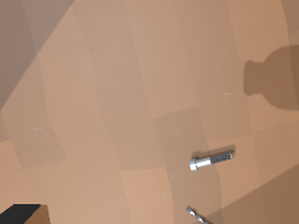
The distance from the camera to the bolt at x=208, y=161 is 354 mm.
The distance from the camera to pixel x=34, y=145 is 397 mm.
The distance from the camera to pixel x=171, y=157 is 372 mm.
The distance from the camera to pixel x=34, y=95 is 384 mm.
The distance from the camera to pixel x=268, y=70 is 330 mm.
The distance from the camera to pixel x=58, y=183 is 404 mm.
Measured from the camera, pixel x=147, y=106 is 363 mm away.
